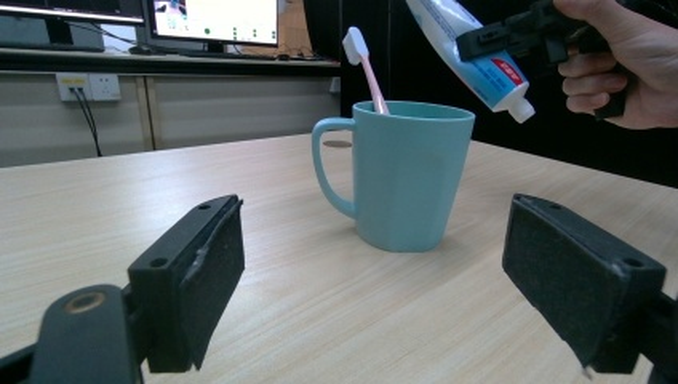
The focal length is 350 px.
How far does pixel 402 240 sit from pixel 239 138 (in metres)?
1.46

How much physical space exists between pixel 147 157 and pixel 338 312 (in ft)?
1.18

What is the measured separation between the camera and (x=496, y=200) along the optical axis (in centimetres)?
37.0

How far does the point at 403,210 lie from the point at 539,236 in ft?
0.53

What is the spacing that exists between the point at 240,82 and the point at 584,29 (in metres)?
1.42

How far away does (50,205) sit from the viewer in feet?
0.98

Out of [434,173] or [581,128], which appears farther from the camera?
[581,128]

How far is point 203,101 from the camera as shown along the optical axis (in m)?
1.44

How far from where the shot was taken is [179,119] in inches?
55.01

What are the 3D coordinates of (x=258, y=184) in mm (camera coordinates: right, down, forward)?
(-87, -8, 373)

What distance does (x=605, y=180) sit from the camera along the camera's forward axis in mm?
458

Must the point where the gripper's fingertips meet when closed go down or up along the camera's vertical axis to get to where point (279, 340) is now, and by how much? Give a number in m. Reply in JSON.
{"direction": "down", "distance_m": 0.067}

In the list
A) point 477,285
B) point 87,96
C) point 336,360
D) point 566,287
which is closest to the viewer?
point 566,287

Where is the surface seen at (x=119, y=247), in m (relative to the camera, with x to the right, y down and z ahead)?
(-0.156, 0.039, 0.244)

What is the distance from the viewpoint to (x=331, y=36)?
6.587ft

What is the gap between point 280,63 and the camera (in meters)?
1.26

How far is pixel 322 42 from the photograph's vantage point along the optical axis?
210.0 cm

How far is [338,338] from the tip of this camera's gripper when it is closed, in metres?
0.09

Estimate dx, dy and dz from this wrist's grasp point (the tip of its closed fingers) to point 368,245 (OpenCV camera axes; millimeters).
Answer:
(13, 33, 153)

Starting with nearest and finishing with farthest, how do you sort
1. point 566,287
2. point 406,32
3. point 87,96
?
point 566,287
point 87,96
point 406,32

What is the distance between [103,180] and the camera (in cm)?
36.0

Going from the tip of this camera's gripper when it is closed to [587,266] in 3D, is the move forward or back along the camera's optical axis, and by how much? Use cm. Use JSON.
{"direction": "back", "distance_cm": 4.5}

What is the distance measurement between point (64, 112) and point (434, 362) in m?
1.40

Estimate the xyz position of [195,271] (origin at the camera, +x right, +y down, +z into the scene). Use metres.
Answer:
(-0.029, 0.016, 0.069)

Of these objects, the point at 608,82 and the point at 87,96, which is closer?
the point at 608,82

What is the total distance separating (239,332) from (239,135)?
1.51 metres

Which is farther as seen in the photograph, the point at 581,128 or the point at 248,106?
the point at 248,106
